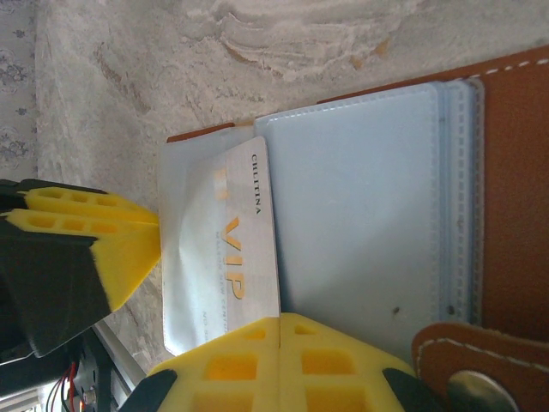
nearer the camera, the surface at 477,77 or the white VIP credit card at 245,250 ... the surface at 477,77
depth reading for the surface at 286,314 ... 91 mm
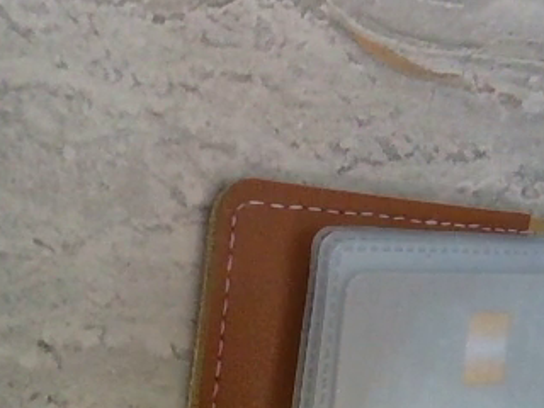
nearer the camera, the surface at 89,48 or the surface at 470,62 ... the surface at 89,48
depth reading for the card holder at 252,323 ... 93 mm
